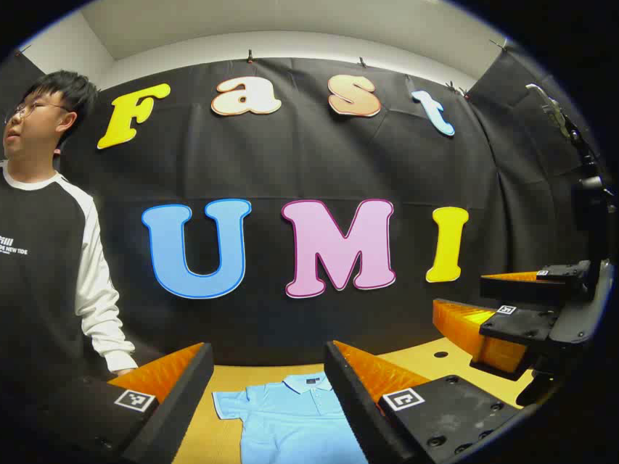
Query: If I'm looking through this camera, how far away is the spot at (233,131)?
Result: 0.666 meters or so.
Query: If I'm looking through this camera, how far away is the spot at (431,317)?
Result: 0.757 meters or so.
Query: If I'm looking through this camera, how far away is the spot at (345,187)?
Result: 0.701 meters or so.
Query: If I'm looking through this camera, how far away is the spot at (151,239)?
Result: 0.567 meters or so.
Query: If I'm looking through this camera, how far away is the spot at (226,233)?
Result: 0.616 meters or so.
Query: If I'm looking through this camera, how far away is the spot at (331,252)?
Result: 0.675 meters or so.
